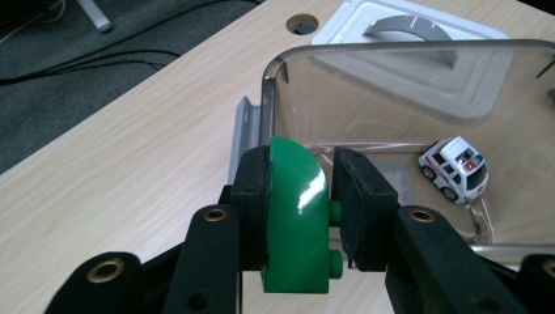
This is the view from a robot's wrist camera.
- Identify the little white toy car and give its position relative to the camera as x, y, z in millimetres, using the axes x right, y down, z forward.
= (169, 11, 267)
